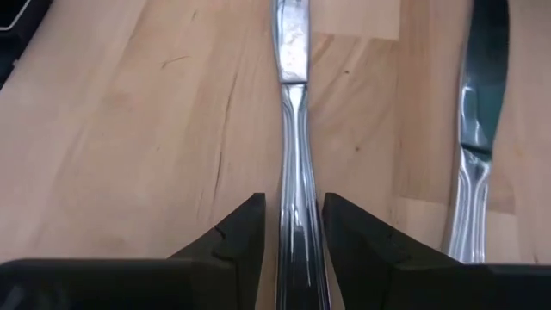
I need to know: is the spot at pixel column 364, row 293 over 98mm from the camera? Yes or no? No.
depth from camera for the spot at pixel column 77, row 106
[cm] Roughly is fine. 13cm.
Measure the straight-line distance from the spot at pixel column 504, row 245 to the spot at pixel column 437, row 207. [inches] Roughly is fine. 1in.
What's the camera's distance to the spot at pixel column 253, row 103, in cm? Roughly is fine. 12cm.
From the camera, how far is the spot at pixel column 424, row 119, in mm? 117mm.
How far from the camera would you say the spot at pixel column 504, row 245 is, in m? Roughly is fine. 0.10m.
